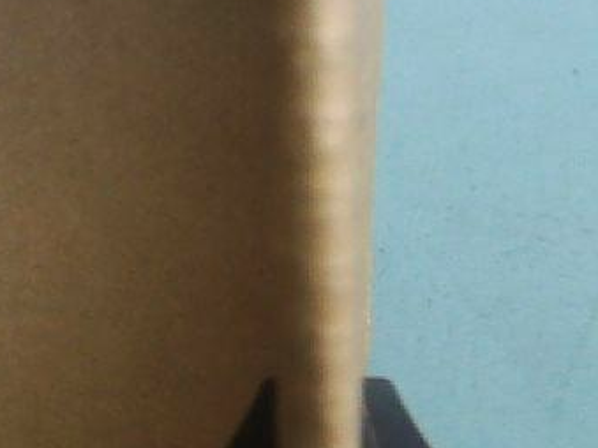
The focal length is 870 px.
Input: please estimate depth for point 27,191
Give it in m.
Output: 0.168 meters
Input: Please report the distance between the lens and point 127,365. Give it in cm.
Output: 17.4 centimeters
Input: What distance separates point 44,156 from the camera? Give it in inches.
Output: 6.5 inches
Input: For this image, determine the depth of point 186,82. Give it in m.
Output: 0.161 meters
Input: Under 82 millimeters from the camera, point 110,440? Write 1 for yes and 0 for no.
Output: 0
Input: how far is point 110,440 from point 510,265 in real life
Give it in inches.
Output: 8.5 inches
